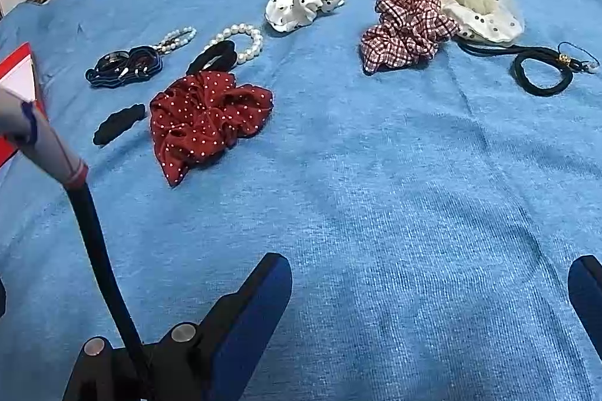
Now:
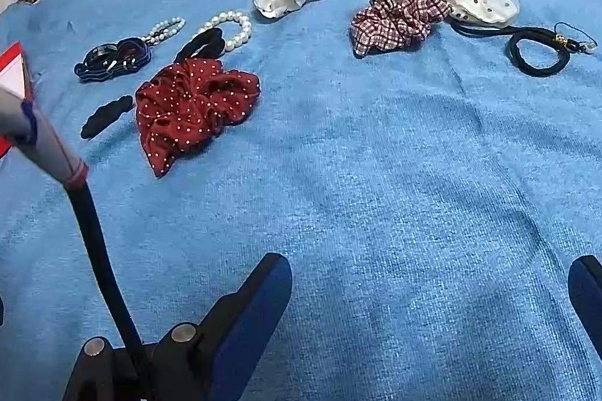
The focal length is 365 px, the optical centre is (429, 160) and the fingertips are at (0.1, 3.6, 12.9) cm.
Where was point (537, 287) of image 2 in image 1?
[537, 299]
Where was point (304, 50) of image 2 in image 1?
[316, 66]
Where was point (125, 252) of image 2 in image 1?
[140, 258]
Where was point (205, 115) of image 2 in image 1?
[219, 127]
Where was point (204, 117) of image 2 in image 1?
[218, 130]
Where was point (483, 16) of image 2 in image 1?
[489, 35]
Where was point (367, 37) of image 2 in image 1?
[376, 54]
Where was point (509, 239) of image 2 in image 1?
[512, 254]
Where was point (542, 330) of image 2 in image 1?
[542, 340]
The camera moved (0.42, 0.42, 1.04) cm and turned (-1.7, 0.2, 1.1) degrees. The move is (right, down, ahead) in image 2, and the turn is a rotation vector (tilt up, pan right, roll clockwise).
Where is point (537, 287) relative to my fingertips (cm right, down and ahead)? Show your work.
In image 1: (537, 299)
Lens distortion: too large to triangulate
Depth by eye ≈ 16.6 cm
Right of the camera ≈ 5.3 cm
Down from the camera ≈ 6.2 cm
From the fingertips = (right, down, depth) - fingertips = (5.3, 6.2, 16.6) - (0.1, 3.6, 12.9) = (5.2, 2.6, 3.7) cm
Would the fingertips close on that exact spot? no
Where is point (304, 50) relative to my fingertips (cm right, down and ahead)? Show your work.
In image 1: (316, 66)
Lens distortion: too large to triangulate
Depth by eye ≈ 28.3 cm
Right of the camera ≈ -10.5 cm
Down from the camera ≈ -9.2 cm
From the fingertips = (right, down, depth) - fingertips = (-10.5, -9.2, 28.3) - (0.1, 3.6, 12.9) = (-10.6, -12.8, 15.4) cm
Would the fingertips close on that exact spot? no
